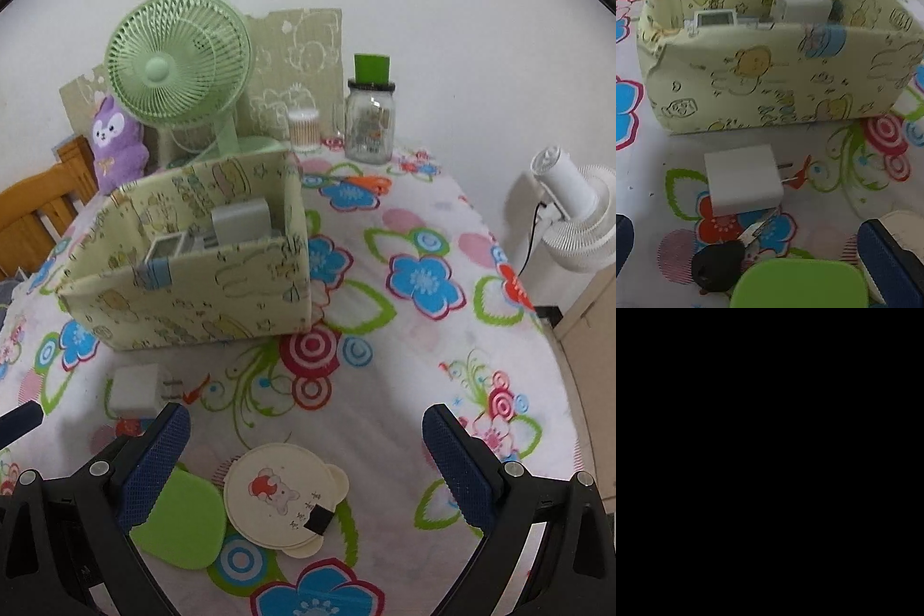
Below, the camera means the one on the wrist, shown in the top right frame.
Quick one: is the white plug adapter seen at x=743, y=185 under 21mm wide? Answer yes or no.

No

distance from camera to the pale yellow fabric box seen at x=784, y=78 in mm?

Approximately 161mm.

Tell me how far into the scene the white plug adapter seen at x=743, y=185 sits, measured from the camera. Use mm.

Maybe 166mm.

